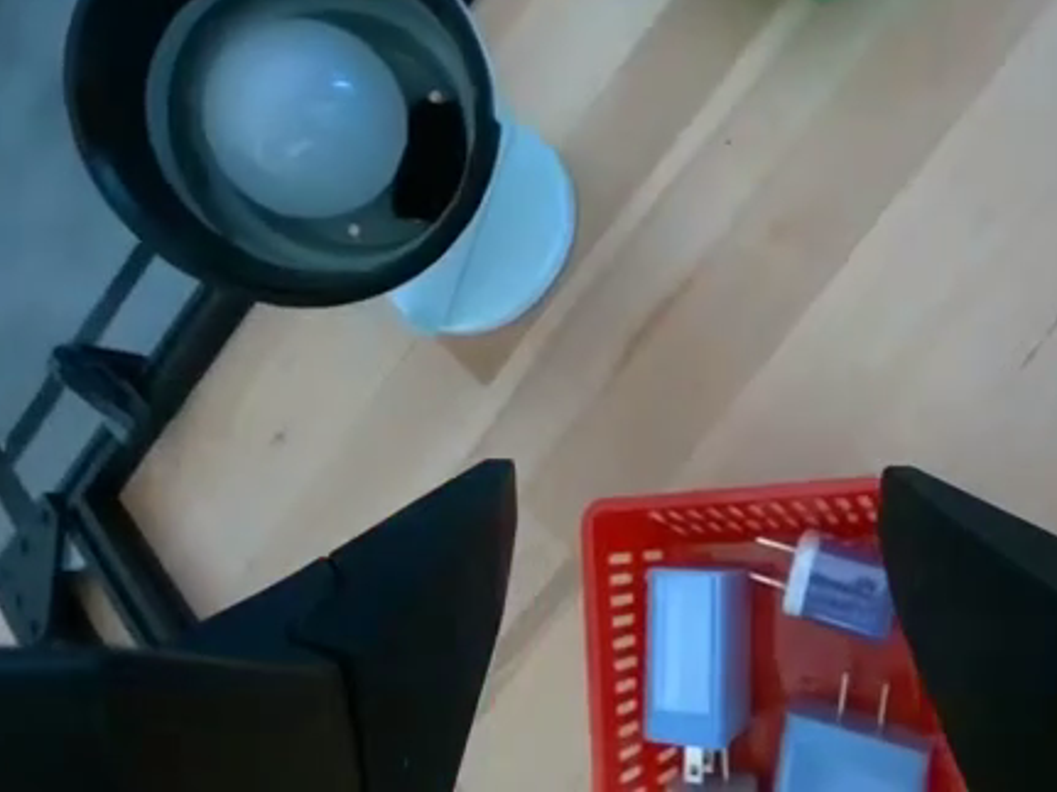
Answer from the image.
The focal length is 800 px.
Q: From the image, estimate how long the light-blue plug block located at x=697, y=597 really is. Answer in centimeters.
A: 5.4 centimeters
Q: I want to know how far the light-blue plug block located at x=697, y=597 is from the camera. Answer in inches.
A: 10.1 inches
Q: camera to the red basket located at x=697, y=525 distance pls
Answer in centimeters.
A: 28.2 centimeters
